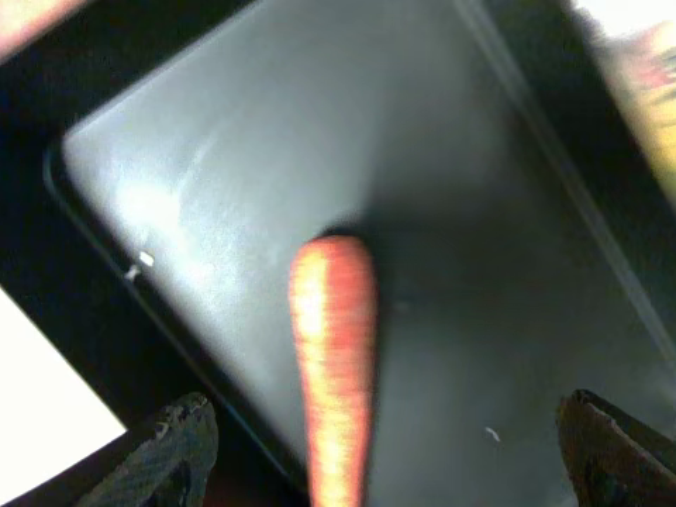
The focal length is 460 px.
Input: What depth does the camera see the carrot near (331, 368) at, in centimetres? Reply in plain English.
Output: Roughly 16.6 cm.
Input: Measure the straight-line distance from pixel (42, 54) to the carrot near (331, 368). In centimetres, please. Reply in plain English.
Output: About 13.1 cm apart.
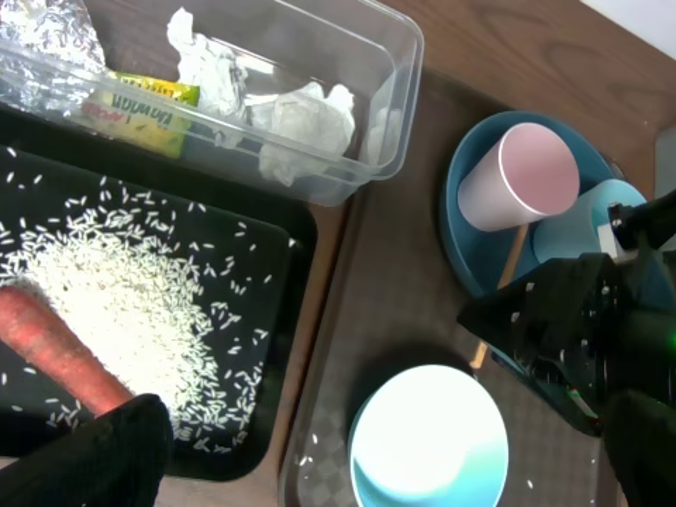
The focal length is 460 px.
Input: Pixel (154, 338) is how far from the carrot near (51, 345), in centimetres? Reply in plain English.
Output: The distance is about 5.7 cm.
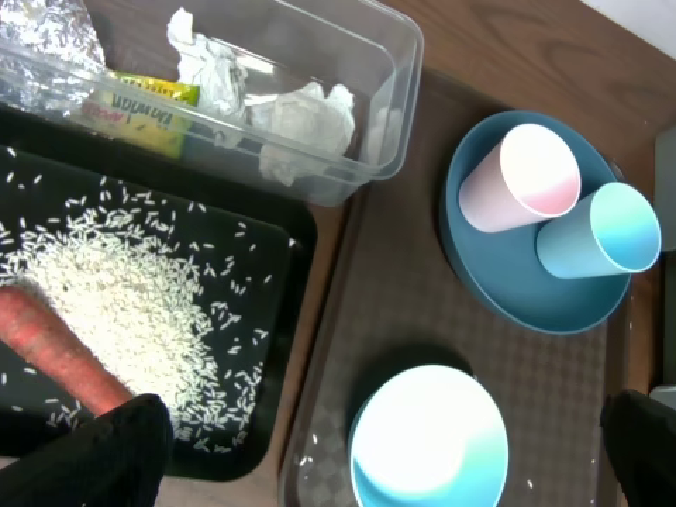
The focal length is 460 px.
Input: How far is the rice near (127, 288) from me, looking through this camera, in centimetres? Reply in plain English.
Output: Depth: 32.1 cm.
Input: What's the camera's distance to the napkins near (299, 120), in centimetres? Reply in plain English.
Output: Maybe 35.0 cm.
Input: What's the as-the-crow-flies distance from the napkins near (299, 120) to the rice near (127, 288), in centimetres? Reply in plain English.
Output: They're about 16.9 cm apart.
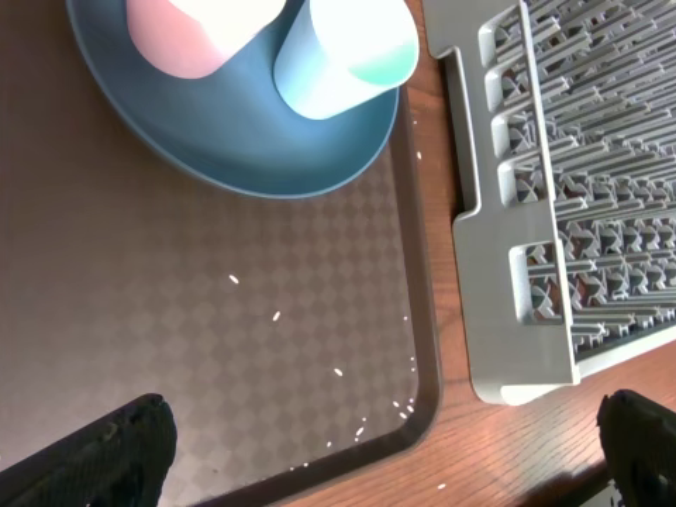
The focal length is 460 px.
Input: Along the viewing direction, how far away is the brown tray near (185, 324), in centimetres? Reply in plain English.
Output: Close to 28.4 cm.
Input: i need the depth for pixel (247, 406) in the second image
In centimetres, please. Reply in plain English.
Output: That's 32.6 cm.
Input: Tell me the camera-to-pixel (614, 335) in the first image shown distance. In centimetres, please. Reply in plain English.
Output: Depth: 18.6 cm.
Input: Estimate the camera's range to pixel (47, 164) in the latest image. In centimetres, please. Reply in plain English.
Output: That's 25.8 cm.
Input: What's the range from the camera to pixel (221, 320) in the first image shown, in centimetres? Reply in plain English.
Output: Close to 18.5 cm.
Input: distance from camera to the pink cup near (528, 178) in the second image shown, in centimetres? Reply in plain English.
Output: Maybe 33.8 cm.
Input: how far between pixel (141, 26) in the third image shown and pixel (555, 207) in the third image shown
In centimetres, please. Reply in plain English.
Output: Looks like 35.0 cm.
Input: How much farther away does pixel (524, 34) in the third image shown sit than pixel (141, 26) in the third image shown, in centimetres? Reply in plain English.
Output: Approximately 12.6 cm.
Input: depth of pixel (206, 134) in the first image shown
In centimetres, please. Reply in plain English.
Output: Around 17.5 cm.
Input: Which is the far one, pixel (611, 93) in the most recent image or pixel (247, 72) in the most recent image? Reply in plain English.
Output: Pixel (611, 93) in the most recent image, I'd say.
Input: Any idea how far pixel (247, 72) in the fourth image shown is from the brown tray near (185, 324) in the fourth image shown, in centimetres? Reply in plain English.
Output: It comes to 17.3 cm.
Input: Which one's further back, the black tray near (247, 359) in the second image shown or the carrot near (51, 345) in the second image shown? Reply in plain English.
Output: the black tray
